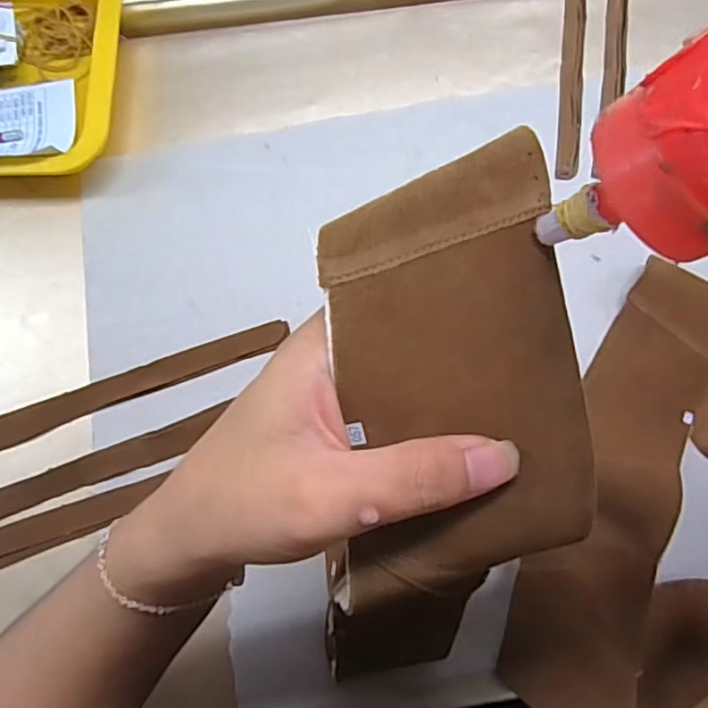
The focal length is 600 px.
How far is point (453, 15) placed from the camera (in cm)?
49.0

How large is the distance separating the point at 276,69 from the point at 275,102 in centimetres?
3.3

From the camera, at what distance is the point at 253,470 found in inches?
7.03

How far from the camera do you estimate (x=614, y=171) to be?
136 millimetres

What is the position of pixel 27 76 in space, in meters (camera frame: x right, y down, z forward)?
(-0.277, -0.236, 0.469)

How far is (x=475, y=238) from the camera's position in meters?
0.179

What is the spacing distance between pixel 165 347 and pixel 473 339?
309 millimetres

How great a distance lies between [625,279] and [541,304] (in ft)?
0.971

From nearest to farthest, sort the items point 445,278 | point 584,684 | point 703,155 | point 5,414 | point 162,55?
point 703,155, point 445,278, point 584,684, point 5,414, point 162,55

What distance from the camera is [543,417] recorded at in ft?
0.615

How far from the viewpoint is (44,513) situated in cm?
41.8

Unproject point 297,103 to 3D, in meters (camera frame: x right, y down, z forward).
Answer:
(-0.047, -0.212, 0.474)

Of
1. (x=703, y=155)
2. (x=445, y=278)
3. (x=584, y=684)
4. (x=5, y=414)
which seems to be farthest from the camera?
(x=5, y=414)

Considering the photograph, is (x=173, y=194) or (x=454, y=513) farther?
(x=173, y=194)

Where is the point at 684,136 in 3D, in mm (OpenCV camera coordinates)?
(69, -46, 120)

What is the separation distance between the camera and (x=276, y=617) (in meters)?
0.411

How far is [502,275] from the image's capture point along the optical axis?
182 mm

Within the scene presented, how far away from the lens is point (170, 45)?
487 millimetres

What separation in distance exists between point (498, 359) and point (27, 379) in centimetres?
37.4

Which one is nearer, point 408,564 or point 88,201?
point 408,564

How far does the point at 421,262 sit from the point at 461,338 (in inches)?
1.05

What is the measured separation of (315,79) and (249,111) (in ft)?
0.209

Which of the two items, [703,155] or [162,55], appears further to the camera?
[162,55]
